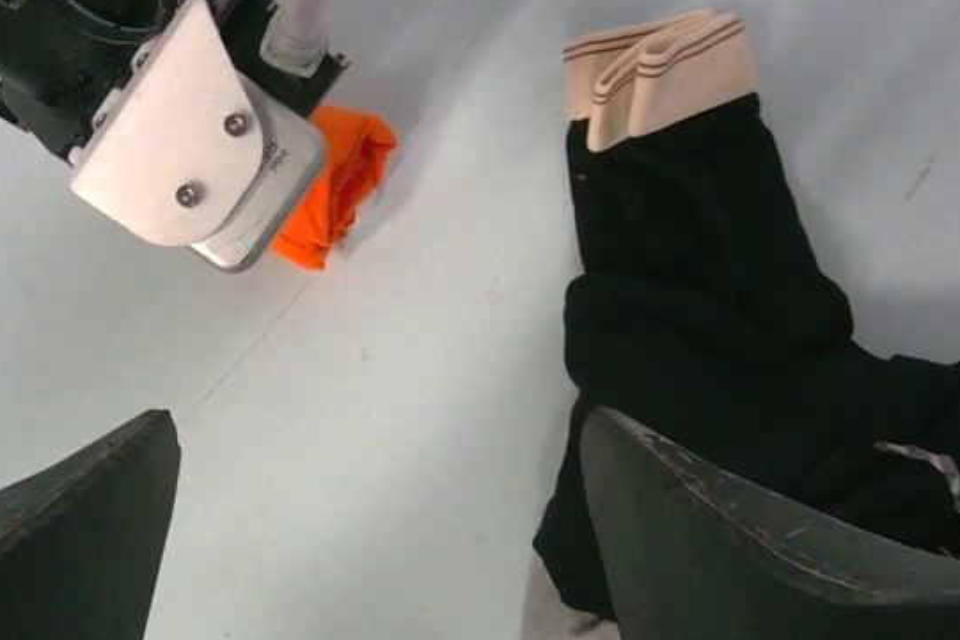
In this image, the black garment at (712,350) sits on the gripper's right.
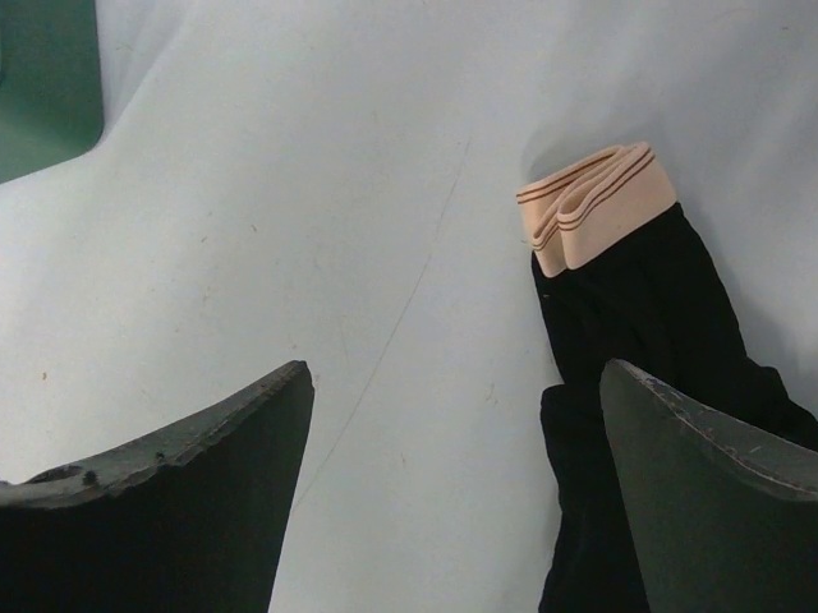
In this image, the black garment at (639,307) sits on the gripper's right.
